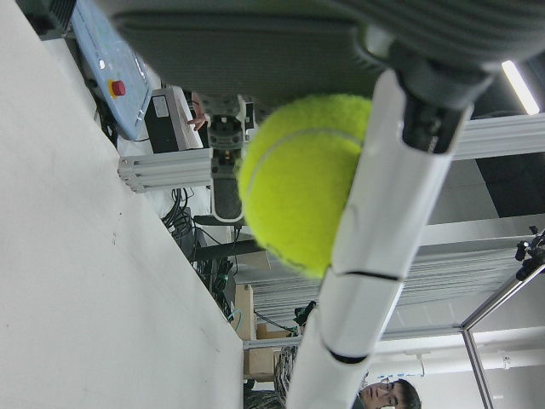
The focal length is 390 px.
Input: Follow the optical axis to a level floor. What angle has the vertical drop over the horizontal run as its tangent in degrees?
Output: 3
